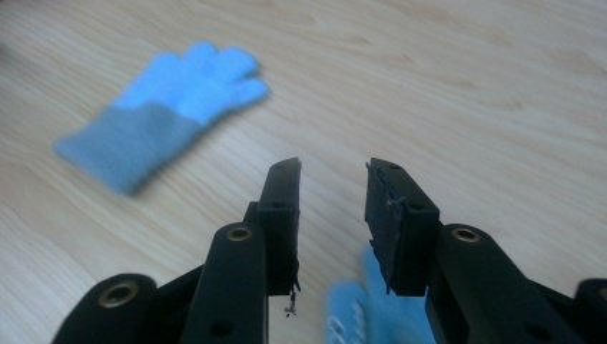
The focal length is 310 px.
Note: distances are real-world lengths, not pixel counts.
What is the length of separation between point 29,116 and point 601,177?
0.369m

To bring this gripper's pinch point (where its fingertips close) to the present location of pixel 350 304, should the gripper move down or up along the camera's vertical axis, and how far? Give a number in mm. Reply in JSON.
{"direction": "down", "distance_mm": 56}

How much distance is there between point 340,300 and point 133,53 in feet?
0.759

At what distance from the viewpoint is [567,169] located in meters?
0.187

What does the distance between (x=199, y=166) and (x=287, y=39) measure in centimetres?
12.6

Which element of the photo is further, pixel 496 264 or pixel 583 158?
pixel 583 158

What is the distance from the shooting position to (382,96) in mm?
216

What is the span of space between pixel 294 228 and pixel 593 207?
0.194 m

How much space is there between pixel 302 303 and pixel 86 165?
0.453 feet

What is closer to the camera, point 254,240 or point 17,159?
point 254,240

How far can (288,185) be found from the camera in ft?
0.290

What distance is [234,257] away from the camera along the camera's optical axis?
6.5 centimetres

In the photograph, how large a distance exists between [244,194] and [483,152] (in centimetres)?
15.0

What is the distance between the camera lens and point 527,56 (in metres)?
0.234

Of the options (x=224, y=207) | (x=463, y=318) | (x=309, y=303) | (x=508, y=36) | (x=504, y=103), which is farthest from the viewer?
(x=508, y=36)

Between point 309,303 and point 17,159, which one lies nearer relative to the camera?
point 309,303

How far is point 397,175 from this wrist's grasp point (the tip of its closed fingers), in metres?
0.028

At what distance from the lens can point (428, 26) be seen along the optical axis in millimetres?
252

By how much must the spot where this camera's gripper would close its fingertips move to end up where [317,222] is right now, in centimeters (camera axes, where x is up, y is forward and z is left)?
(-2.2, 6.1, 0.1)

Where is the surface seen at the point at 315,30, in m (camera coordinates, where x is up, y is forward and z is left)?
(0.113, 0.250, -0.010)

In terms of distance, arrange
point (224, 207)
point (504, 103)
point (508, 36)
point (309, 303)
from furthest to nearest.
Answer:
1. point (508, 36)
2. point (504, 103)
3. point (224, 207)
4. point (309, 303)

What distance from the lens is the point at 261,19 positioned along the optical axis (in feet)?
0.846

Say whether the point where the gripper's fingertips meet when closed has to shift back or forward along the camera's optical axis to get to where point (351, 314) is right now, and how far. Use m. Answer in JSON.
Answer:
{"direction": "forward", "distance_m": 0.030}

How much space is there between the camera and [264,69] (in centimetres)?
23.0

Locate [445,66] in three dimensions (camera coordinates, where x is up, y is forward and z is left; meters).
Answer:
(0.078, 0.230, -0.106)

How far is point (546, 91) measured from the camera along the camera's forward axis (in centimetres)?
21.8

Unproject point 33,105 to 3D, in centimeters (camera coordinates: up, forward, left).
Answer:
(4.6, 21.6, 18.8)
